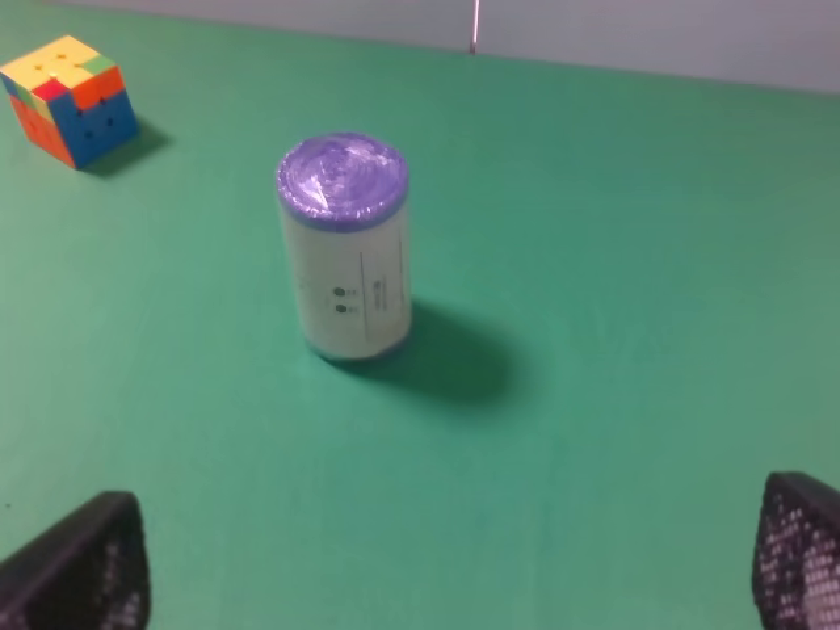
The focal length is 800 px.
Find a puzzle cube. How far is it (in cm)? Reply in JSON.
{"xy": [72, 99], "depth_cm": 52.3}
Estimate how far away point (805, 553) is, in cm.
10.2
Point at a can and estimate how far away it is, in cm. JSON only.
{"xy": [344, 251], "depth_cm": 37.3}
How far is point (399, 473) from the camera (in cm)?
40.7
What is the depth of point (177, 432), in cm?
42.1
